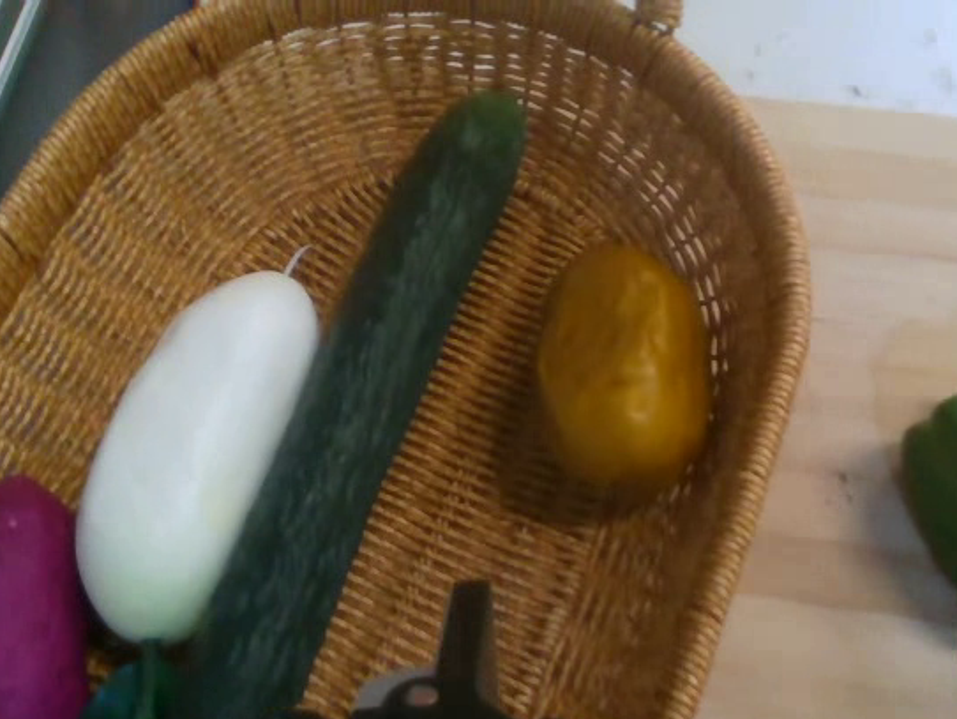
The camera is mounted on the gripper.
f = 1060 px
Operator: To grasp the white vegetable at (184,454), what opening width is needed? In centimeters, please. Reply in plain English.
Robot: The width across the white vegetable at (184,454) works out to 5.0 cm.
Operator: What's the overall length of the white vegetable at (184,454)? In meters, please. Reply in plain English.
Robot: The object referred to as the white vegetable at (184,454) is roughly 0.128 m long.
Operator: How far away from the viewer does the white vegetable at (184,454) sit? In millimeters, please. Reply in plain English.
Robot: The estimated depth of the white vegetable at (184,454) from the camera is 336 mm.
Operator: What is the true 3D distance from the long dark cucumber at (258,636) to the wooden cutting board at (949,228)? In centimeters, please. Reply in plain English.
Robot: A straight line from the long dark cucumber at (258,636) to the wooden cutting board at (949,228) would be 30.9 cm long.
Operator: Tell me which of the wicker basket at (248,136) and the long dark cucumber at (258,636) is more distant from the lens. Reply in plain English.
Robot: Of the wicker basket at (248,136) and the long dark cucumber at (258,636), the camera is farther from the wicker basket.
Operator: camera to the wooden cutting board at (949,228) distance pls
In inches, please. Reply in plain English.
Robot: Relative to the camera, the wooden cutting board at (949,228) sits at a depth of 17.1 in.
